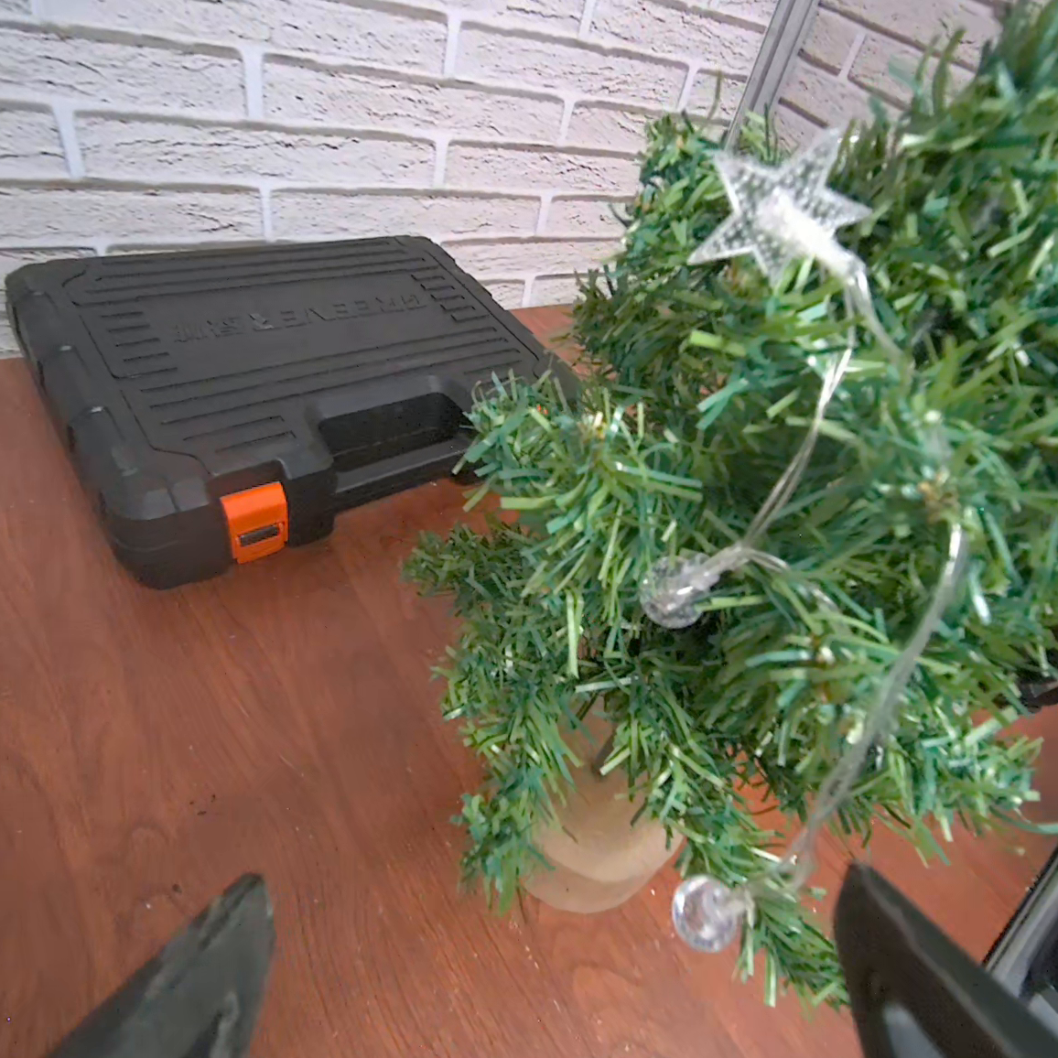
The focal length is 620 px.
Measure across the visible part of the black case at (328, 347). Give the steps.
Actual size ≈ 34.9 cm
Endpoints: (64, 440), (486, 292)
Size in pixels = sqrt((486 - 64)^2 + (440 - 292)^2) = 447 px
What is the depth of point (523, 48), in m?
0.60
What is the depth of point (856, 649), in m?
0.13
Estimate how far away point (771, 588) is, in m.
0.14
